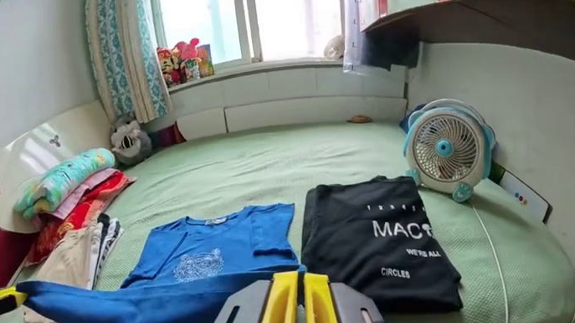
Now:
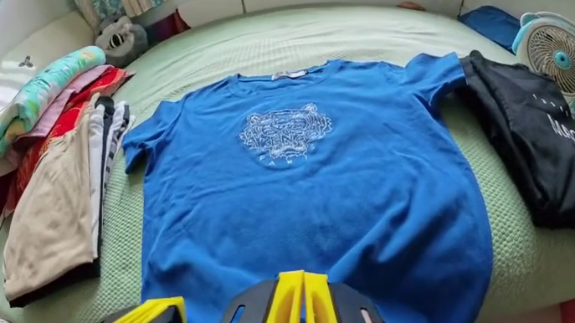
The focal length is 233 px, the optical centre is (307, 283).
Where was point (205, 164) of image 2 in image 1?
[148, 278]
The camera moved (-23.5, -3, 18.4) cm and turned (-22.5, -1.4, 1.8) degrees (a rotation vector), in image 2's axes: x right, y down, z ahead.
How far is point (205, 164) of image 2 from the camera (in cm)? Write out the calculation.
In image 1: (148, 278)
Lens distortion: too large to triangulate
Depth by eye ≈ 26.9 cm
